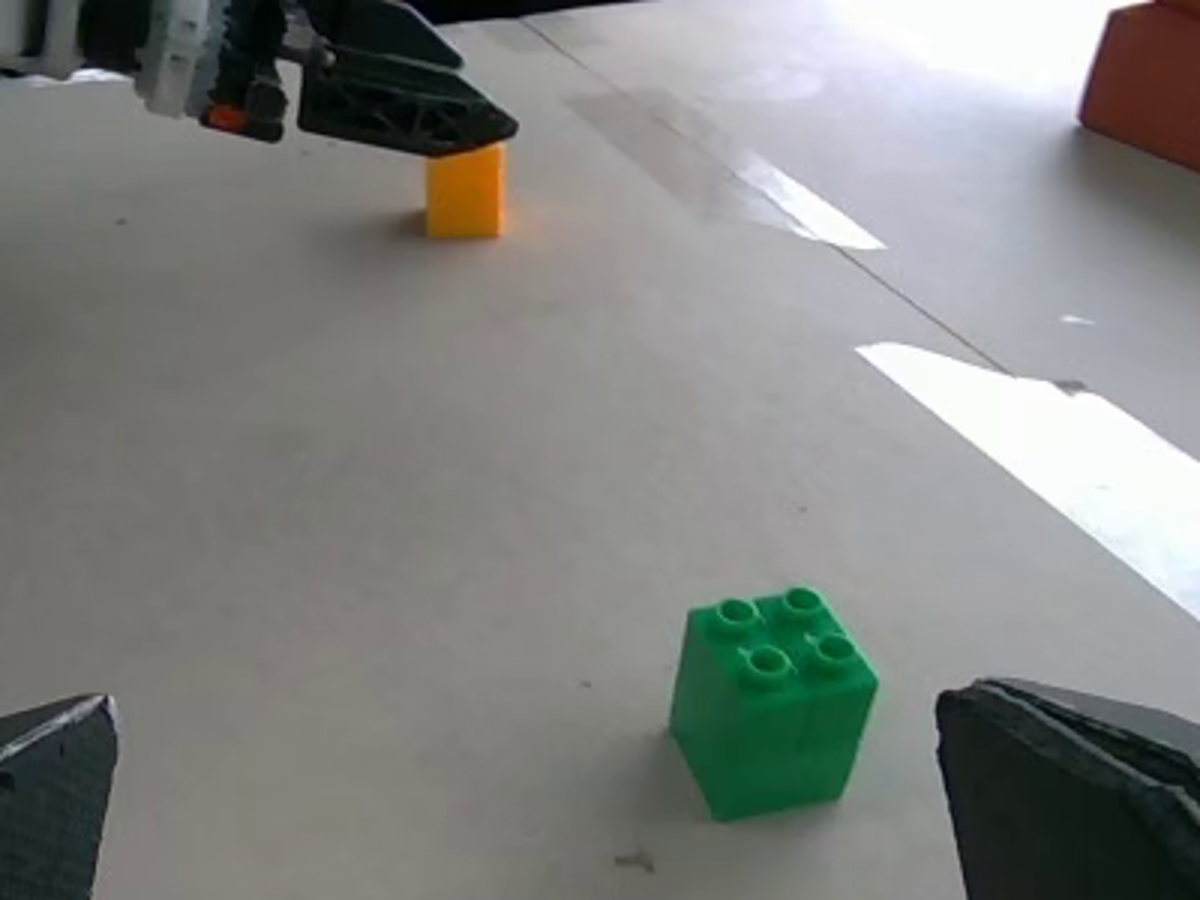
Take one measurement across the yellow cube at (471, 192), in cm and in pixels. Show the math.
True size ≈ 2.9 cm
Endpoints: (427, 192), (502, 192)
Size in pixels = 502 - 427 = 75 px
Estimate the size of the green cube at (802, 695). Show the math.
True size ≈ 4.7 cm
Endpoints: (671, 722), (877, 680)
Size in pixels = sqrt((877 - 671)^2 + (722 - 680)^2) = 210 px
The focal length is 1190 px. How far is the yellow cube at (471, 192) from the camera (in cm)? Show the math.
Depth = focal length * true size / size in pixels = 1190 * 2.9 / 75 = 46.0 cm
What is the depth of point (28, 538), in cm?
33.4
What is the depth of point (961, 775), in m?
0.097
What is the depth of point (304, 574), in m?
0.319
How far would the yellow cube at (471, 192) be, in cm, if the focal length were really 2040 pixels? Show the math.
Depth = focal length * true size / size in pixels = 2040 * 2.9 / 75 = 78.9 cm
